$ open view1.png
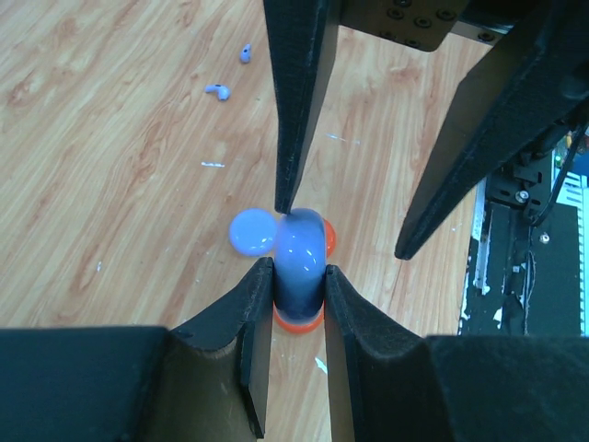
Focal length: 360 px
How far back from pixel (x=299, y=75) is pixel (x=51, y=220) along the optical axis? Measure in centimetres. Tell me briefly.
Estimated 26.7 cm.
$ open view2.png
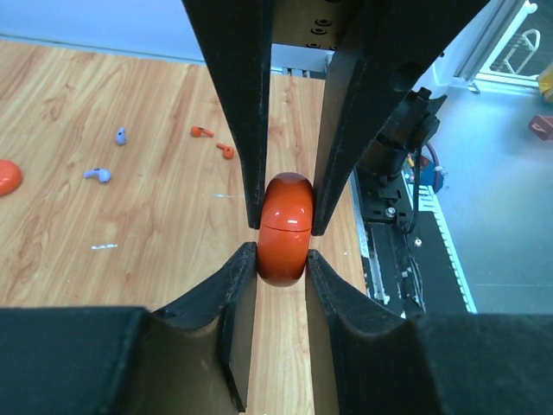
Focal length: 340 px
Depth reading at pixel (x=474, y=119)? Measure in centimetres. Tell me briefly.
The camera is 62.3 cm from pixel (x=474, y=119).
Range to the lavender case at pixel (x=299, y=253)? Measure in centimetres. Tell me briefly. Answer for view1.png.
Roughly 13.1 cm from the viewpoint.
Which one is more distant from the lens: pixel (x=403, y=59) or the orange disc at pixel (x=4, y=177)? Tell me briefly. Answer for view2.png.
That would be the orange disc at pixel (x=4, y=177).
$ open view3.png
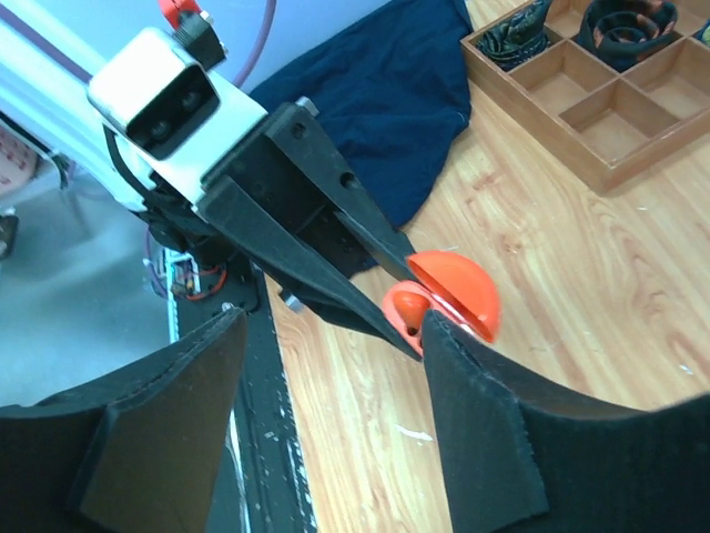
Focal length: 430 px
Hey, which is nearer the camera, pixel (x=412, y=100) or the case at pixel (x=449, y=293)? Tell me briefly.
The case at pixel (x=449, y=293).
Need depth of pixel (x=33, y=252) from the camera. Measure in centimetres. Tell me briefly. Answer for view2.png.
Approximately 35.2 cm.
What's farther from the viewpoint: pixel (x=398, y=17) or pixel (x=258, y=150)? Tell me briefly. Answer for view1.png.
Pixel (x=258, y=150) lies farther out.
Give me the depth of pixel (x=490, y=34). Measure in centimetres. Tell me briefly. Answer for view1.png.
Maybe 12.5 cm.
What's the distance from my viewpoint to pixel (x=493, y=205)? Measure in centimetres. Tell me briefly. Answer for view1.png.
Roughly 40.5 cm from the viewpoint.
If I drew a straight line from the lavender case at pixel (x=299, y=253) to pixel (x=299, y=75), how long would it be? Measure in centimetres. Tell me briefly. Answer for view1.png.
It's about 6.1 cm.
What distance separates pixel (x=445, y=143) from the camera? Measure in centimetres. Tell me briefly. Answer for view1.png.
12.4 cm from the camera.
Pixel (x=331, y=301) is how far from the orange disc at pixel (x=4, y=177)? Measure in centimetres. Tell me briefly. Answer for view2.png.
About 44.7 cm, straight-line.
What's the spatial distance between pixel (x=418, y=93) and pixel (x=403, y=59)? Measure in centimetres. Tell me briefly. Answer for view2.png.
About 31.5 cm.
